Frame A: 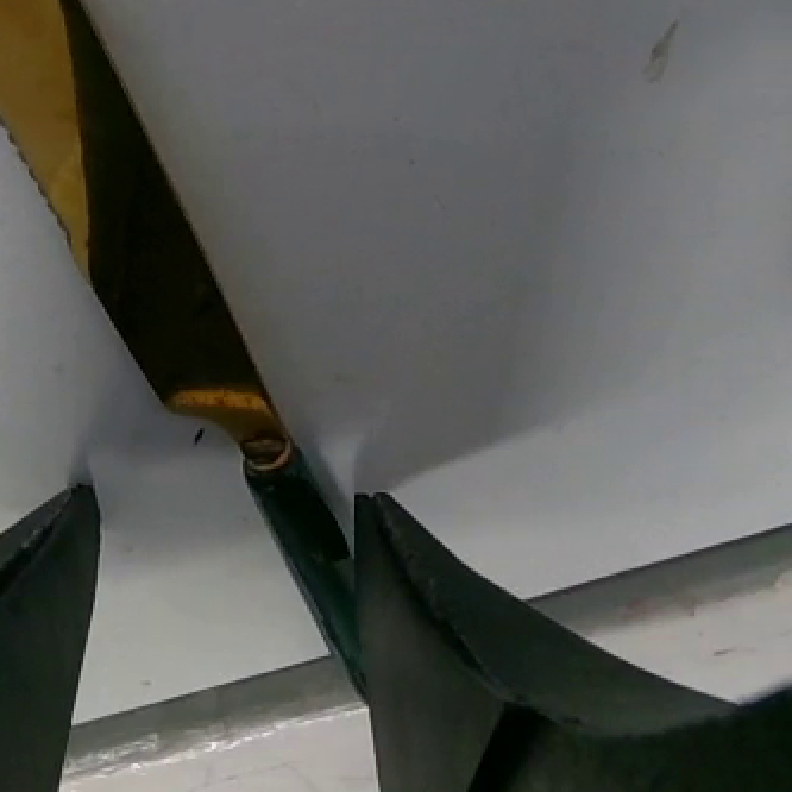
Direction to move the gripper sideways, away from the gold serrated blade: right.
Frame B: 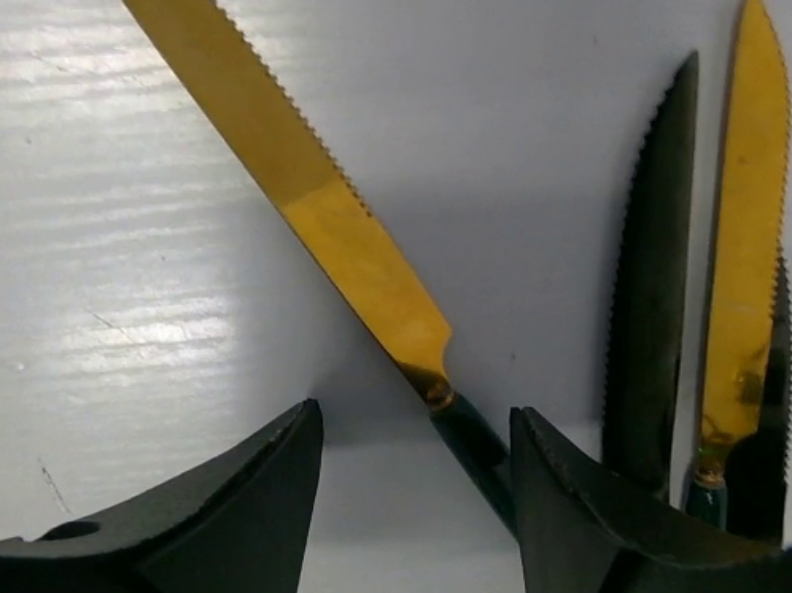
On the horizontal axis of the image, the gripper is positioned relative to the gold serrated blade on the left.
